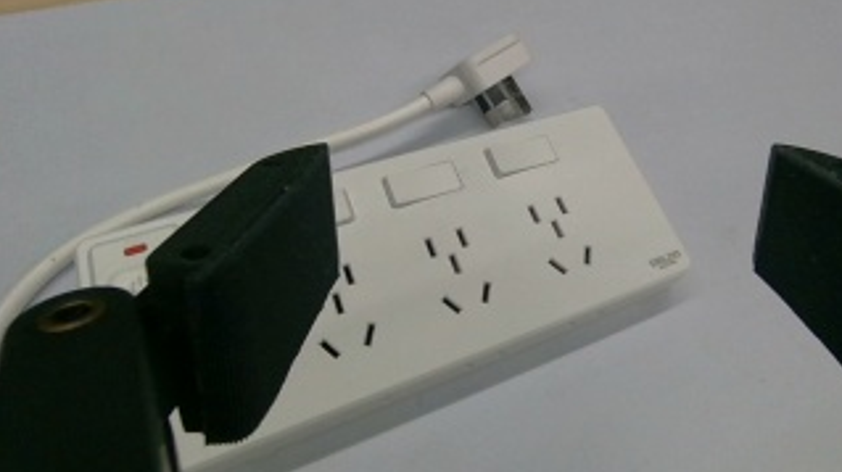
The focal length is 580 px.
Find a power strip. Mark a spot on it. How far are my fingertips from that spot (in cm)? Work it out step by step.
Where the fingertips would meet: at (560, 184), depth: about 11.2 cm
Power strip: at (508, 233), depth: about 22.4 cm
Ahead = object depth - fingertip depth = 22.4 - 11.2 = 11.2 cm
Right of the fingertips: about -1.1 cm
Down from the fingertips: about 2.1 cm
Straight-line distance = sqrt(ahead^2 + right^2 + down^2) = sqrt(11.2^2 + (-1.1)^2 + 2.1^2) = 11.4 cm
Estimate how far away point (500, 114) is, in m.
0.274
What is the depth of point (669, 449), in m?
0.219
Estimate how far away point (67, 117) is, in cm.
23.9
